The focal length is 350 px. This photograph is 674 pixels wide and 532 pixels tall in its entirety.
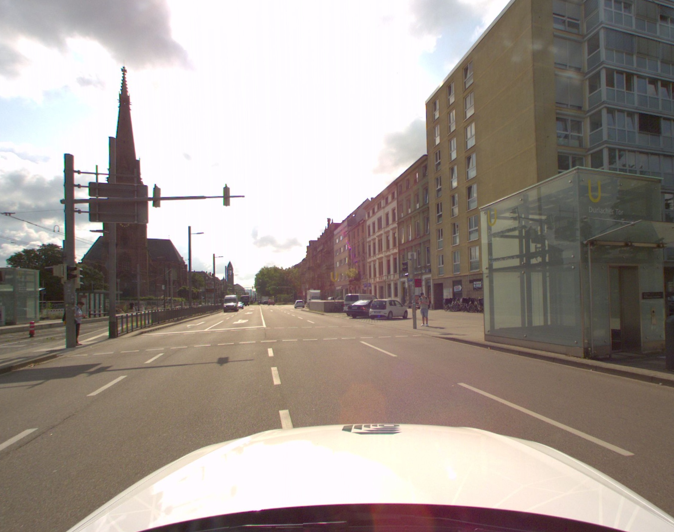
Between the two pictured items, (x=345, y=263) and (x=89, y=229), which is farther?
(x=345, y=263)

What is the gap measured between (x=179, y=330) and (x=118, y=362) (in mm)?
11005

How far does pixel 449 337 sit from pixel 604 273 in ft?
16.5

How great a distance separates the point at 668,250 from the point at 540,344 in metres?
25.0

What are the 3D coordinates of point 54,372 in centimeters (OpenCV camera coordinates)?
(-642, 243, 847)

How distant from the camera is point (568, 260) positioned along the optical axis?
803 centimetres

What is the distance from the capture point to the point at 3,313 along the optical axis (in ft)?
90.3

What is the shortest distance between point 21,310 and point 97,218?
20.3 m

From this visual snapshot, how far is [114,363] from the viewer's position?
30.0 ft

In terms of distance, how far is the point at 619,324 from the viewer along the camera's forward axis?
27.4 ft

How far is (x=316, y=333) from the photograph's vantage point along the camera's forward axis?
14606 mm

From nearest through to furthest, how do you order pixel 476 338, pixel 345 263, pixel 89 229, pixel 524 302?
pixel 524 302 < pixel 476 338 < pixel 89 229 < pixel 345 263

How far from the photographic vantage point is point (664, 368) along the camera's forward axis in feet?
19.4

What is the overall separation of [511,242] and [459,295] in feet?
79.5

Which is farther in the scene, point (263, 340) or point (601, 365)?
point (263, 340)

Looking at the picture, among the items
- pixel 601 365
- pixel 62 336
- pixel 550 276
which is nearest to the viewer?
pixel 601 365

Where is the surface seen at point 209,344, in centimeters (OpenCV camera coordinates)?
(-422, 264, 1209)

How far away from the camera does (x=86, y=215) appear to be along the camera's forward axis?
48.3 feet

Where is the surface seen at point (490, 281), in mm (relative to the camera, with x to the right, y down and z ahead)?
(4860, 469, 10605)

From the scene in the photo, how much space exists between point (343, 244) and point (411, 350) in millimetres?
69976

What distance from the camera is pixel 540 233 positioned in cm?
874

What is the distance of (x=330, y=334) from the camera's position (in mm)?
13775

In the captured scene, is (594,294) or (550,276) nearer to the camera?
(550,276)
